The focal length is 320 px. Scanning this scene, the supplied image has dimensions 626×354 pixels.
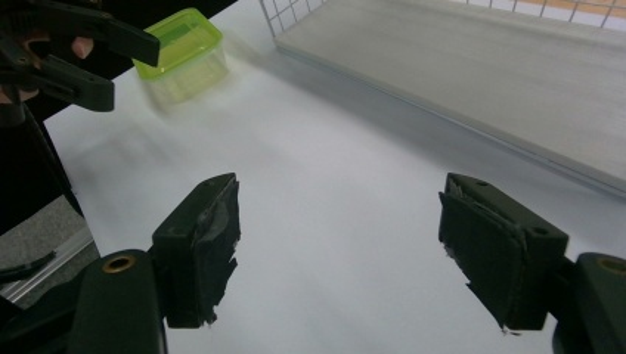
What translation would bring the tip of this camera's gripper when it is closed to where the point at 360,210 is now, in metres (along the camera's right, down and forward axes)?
(0.030, 0.020, 0.143)

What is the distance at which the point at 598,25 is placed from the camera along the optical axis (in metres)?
0.289

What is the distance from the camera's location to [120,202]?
0.329 meters

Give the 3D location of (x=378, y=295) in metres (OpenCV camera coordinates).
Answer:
(0.044, 0.079, 0.213)

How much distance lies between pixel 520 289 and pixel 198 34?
19.34 inches

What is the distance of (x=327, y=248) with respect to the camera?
243 mm

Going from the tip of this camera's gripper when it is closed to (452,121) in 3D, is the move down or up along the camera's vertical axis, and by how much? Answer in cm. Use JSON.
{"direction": "up", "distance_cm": 5.5}

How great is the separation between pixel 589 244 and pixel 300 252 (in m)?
0.190

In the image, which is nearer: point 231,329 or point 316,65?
point 231,329

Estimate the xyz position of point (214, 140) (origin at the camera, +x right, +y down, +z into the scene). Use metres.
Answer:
(-0.106, -0.039, 0.349)

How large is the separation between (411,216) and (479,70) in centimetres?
15.9

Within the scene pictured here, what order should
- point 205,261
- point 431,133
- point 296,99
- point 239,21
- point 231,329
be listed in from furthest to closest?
point 239,21
point 296,99
point 431,133
point 231,329
point 205,261

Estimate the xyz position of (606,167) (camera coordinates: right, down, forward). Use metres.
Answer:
(0.195, -0.006, 0.212)

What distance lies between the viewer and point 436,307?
7.90 inches

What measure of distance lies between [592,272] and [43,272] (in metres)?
1.569

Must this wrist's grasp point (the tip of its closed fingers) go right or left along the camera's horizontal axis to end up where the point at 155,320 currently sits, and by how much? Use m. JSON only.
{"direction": "left", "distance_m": 0.034}

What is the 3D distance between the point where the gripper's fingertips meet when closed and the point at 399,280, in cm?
13.1

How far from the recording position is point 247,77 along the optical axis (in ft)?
1.336

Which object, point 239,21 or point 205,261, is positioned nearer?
point 205,261

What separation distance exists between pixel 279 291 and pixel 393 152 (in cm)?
14.8

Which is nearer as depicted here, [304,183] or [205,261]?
[205,261]

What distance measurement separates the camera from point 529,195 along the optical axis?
0.228 meters

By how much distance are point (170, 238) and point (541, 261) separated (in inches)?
3.05

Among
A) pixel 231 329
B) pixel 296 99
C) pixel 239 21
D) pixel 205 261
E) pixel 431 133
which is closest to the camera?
pixel 205 261

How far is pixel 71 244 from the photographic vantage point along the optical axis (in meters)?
1.207

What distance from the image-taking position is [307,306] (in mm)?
221

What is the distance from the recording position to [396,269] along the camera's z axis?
0.725 feet
